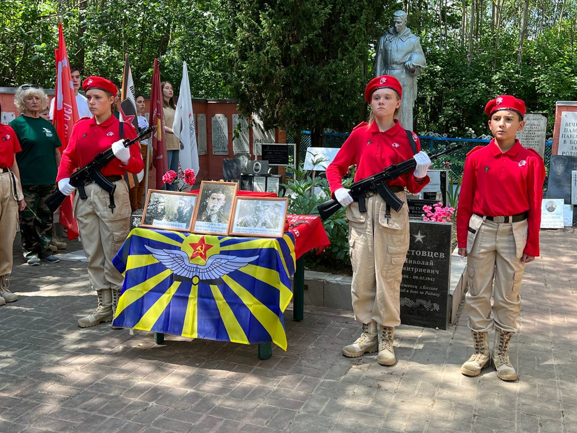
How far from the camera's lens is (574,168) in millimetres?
11225

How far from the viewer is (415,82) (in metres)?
12.2

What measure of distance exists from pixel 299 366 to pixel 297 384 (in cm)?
32

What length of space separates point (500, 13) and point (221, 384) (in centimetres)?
2109

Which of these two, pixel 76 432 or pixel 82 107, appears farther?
pixel 82 107

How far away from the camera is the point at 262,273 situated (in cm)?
452

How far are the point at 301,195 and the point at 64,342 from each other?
9.66 ft

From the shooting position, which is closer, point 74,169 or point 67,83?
point 74,169

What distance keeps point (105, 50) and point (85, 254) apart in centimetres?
1228

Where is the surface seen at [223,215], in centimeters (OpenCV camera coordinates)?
(-53, -1, 477)

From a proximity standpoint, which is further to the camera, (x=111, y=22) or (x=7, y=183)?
(x=111, y=22)

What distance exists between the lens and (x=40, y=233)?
7.85 metres

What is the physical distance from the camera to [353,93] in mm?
12105

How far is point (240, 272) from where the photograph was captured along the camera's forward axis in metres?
4.57

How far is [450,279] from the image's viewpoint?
232 inches

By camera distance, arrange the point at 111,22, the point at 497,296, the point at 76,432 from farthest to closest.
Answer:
the point at 111,22, the point at 497,296, the point at 76,432

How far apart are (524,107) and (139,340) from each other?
144 inches

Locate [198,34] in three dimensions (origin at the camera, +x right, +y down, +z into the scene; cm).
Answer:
(-246, -495, 1612)

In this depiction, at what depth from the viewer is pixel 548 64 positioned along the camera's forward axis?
1919 cm

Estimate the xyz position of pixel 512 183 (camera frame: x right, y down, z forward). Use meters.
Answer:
(1.57, -0.23, 4.17)

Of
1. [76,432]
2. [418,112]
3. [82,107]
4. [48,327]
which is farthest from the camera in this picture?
[418,112]

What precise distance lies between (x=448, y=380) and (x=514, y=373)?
481 millimetres

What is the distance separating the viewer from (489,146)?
4427 mm
